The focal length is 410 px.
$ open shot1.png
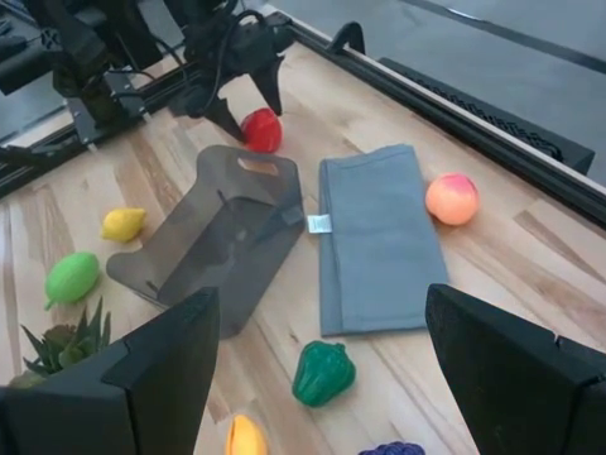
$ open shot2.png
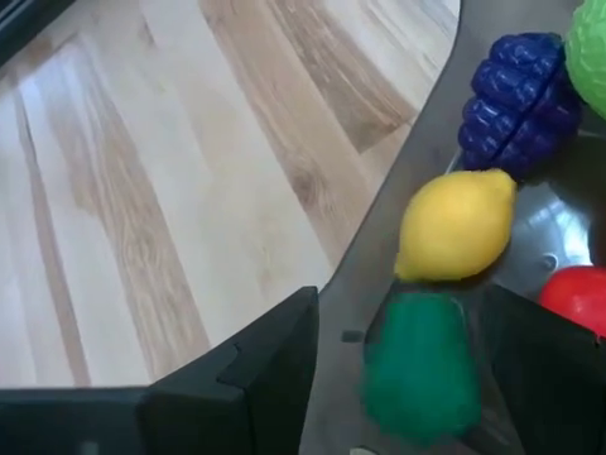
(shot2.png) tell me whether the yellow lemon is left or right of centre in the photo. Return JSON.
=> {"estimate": "right"}
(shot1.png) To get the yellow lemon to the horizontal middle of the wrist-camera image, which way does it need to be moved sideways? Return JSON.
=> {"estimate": "right"}
